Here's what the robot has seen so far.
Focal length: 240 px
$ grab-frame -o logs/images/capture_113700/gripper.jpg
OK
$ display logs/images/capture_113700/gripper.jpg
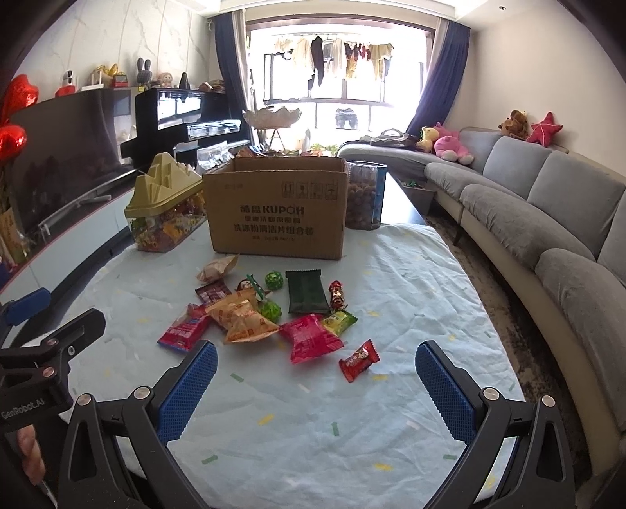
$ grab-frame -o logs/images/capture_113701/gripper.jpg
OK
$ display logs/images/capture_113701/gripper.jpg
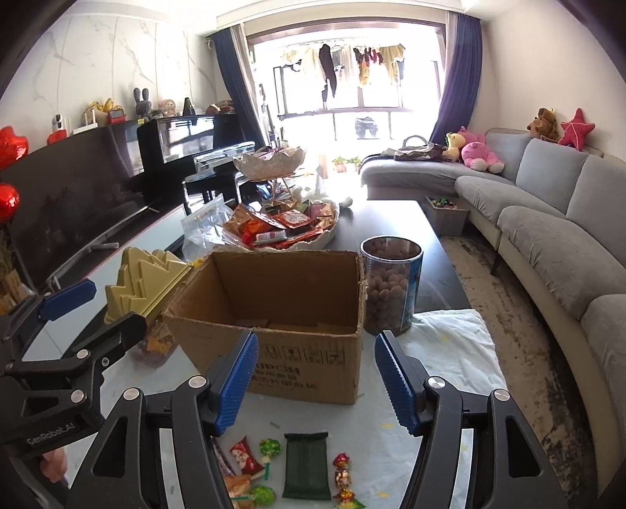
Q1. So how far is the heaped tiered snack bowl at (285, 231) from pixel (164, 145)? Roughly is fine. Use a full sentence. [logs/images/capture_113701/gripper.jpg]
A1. As the crow flies, the heaped tiered snack bowl at (285, 231) to pixel (164, 145) is 1585 mm.

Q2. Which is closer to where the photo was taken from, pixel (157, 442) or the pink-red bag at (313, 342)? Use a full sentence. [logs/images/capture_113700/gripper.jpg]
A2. From the camera's viewpoint, the closer of pixel (157, 442) and the pink-red bag at (313, 342) is pixel (157, 442).

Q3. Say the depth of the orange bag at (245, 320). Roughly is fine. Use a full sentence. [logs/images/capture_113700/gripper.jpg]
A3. The distance between the camera and the orange bag at (245, 320) comes out to 236 mm.

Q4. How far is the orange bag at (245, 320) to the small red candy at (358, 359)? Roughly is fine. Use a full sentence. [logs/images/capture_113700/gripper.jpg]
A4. The orange bag at (245, 320) and the small red candy at (358, 359) are 121 mm apart.

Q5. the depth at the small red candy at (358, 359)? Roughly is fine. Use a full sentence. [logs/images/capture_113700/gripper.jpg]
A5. The depth of the small red candy at (358, 359) is 224 mm.

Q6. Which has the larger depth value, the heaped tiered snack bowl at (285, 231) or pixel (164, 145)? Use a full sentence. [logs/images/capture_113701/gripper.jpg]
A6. Between the heaped tiered snack bowl at (285, 231) and pixel (164, 145), the greater distance from the camera belongs to pixel (164, 145).

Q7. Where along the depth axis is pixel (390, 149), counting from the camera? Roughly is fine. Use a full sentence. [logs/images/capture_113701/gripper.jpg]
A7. The camera is separated from pixel (390, 149) by 1899 mm.

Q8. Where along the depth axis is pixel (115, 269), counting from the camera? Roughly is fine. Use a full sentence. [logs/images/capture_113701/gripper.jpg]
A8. Pixel (115, 269) has a depth from the camera of 966 mm.

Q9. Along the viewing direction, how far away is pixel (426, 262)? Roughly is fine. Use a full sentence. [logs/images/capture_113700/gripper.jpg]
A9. The distance between the camera and pixel (426, 262) comes out to 407 mm.

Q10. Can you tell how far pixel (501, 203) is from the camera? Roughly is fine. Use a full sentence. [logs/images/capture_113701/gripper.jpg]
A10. Measured from the camera, pixel (501, 203) is 945 mm away.

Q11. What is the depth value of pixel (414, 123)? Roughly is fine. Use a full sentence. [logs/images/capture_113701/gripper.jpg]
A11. From where the picture was taken, pixel (414, 123) is about 3178 mm away.

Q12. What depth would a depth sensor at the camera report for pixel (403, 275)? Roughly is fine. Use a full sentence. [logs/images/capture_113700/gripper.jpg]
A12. Judging by eye, pixel (403, 275) is 369 mm from the camera.

